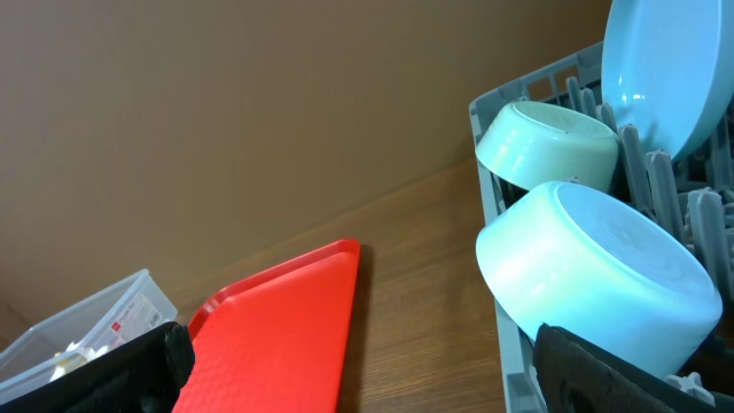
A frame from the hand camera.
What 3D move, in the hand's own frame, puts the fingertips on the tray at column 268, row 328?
left: 12.2 cm; down: 26.8 cm; forward: 29.2 cm
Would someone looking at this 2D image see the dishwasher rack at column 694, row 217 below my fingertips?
no
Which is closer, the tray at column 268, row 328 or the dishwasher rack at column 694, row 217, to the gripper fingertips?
the dishwasher rack
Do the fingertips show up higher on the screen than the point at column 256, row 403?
yes
